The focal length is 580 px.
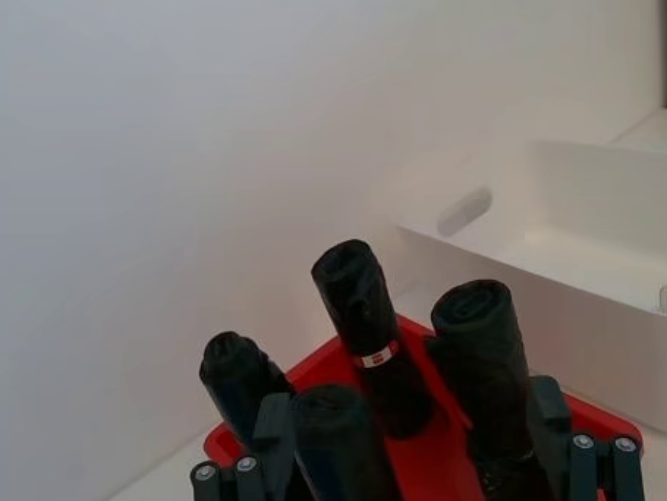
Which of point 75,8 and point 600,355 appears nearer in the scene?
point 600,355

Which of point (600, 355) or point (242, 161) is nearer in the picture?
point (600, 355)

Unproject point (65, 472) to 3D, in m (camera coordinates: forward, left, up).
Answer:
(0.482, 0.208, -0.173)

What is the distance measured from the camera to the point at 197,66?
45.4cm

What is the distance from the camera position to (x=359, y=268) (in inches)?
14.82

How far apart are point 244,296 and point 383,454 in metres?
0.274

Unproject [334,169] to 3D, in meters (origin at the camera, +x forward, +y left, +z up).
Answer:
(0.544, -0.002, 0.077)

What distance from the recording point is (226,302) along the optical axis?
52.0 centimetres

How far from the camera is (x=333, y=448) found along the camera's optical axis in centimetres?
26.1

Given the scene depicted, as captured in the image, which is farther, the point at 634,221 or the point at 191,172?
the point at 634,221

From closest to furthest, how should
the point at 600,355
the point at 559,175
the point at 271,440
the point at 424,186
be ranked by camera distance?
the point at 271,440, the point at 600,355, the point at 559,175, the point at 424,186

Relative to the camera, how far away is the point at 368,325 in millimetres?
388

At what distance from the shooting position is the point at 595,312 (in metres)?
0.355

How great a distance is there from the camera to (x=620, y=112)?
2.516 ft

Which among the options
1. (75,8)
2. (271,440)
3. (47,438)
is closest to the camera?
(271,440)

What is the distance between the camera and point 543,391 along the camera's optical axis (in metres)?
0.171

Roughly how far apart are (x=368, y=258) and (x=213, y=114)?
18.7cm

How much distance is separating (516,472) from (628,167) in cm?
31.0

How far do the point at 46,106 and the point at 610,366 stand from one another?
0.421 metres

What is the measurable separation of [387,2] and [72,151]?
1.000 feet

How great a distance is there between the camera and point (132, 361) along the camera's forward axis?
0.487 metres

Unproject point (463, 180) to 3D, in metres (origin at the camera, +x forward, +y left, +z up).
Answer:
(0.575, -0.133, 0.071)

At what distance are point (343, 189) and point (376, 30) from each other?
153 millimetres
